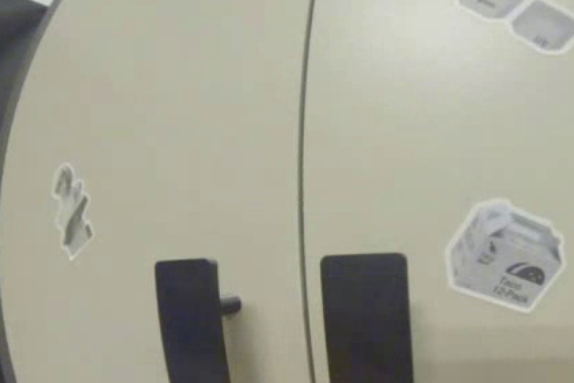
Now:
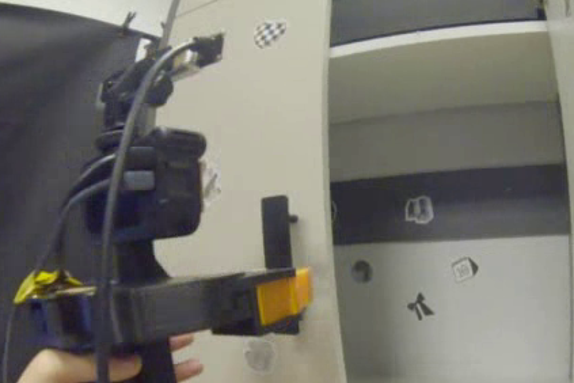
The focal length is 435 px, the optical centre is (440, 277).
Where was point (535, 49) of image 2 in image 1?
out of view
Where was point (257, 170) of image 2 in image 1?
[158, 192]
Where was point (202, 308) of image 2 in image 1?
moved
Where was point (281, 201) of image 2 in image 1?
[203, 272]
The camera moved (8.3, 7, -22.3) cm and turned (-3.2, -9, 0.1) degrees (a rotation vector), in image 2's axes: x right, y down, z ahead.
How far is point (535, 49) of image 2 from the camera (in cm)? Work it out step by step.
In image 1: out of view, so can't triangulate
Depth by eye ≈ 40.0 cm
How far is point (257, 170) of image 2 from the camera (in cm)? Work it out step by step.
In image 1: (158, 192)
Lens distortion: too large to triangulate
Depth by eye ≈ 42.8 cm
